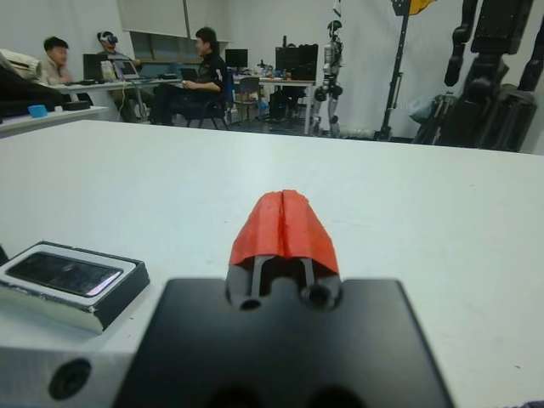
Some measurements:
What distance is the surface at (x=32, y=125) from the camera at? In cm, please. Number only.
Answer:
80.8
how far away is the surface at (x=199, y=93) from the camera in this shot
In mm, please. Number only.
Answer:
2246
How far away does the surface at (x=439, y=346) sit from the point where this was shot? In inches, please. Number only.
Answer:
5.9
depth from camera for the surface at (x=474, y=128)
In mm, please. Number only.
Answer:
1451
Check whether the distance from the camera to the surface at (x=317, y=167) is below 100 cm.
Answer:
yep
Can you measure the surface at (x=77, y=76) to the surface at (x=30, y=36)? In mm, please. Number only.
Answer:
454
